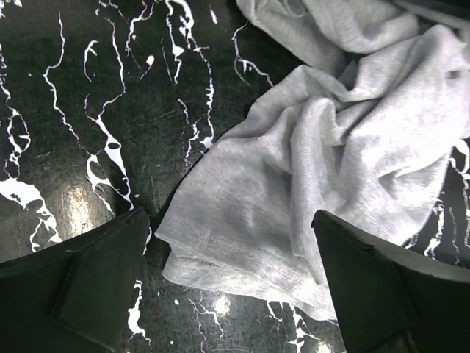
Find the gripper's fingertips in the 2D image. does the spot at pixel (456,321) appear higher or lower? lower
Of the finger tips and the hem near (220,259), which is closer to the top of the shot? the finger tips
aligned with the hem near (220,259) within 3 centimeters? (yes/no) no
